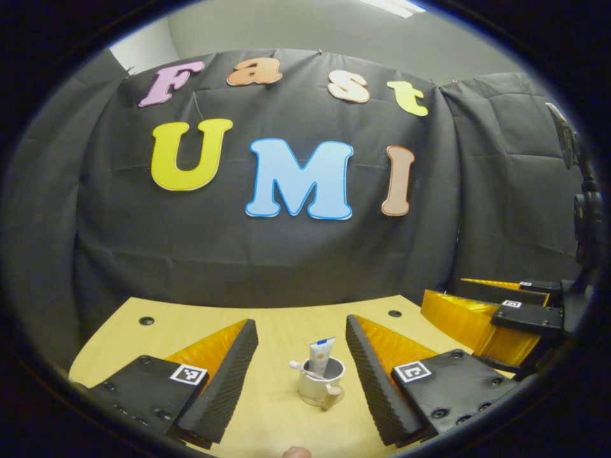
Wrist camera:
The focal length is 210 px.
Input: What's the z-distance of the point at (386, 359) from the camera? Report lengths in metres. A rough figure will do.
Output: 0.07 m
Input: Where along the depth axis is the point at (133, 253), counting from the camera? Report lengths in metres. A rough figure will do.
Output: 0.53 m
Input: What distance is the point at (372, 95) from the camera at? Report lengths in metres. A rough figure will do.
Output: 0.62 m
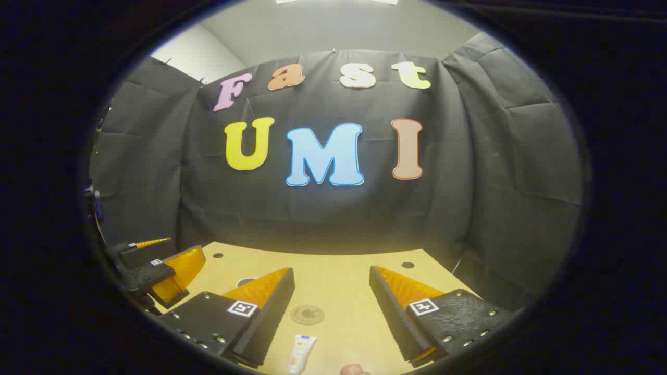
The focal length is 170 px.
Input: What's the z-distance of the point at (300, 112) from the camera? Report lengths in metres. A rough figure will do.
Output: 0.77 m
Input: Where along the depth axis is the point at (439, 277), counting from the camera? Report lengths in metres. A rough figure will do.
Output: 0.44 m
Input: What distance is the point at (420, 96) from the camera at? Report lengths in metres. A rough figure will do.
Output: 0.70 m
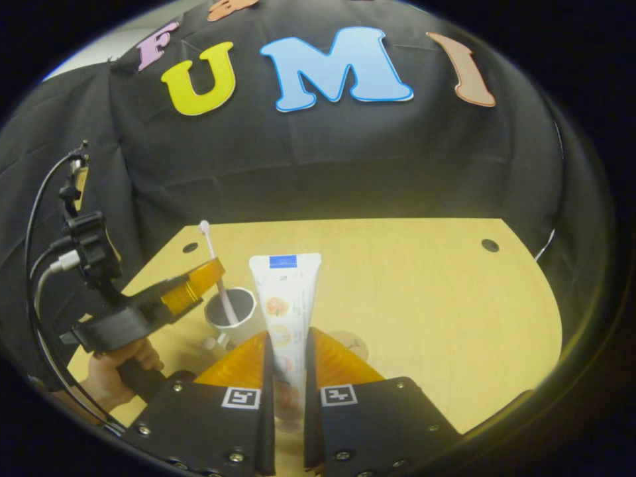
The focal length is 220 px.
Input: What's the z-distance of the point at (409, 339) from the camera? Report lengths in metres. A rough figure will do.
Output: 0.28 m
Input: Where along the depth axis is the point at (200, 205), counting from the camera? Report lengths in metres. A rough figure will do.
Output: 0.73 m
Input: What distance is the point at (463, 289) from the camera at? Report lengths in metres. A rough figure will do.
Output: 0.34 m
